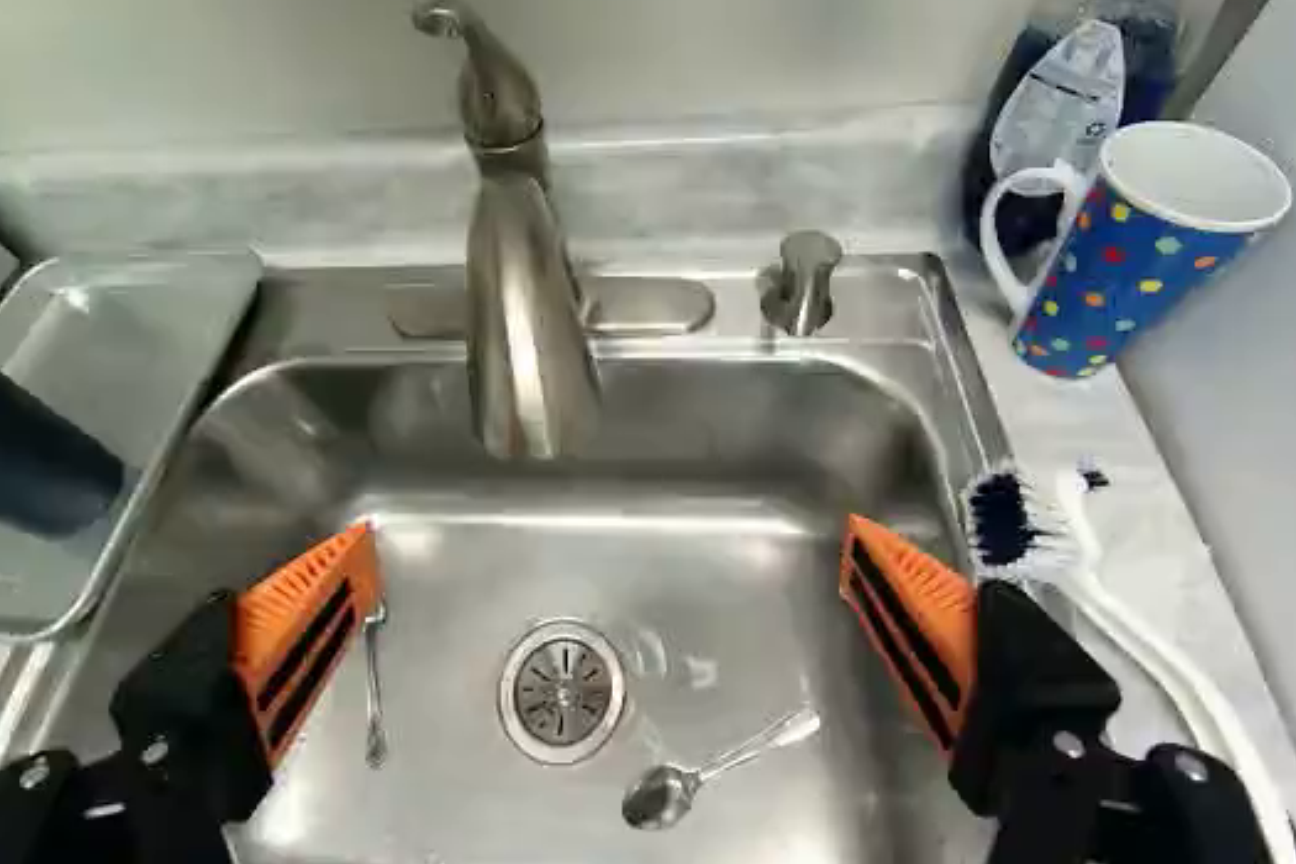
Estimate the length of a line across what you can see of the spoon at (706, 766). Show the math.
Actual span ≈ 16.3 cm
Edges: (625, 820), (797, 708)
Apparent span = √((797 − 625)² + (820 − 708)²) = 205 px
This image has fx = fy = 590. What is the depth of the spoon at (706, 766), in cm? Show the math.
Distance = focal length × actual span ÷ apparent span = 590 × 16.3 ÷ 205 = 46.9 cm
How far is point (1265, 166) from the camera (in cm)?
29.0
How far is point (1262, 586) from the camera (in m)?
0.280
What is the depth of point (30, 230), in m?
0.529
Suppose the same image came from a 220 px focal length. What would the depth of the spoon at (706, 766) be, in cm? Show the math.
Distance = focal length × actual span ÷ apparent span = 220 × 16.3 ÷ 205 = 17.5 cm
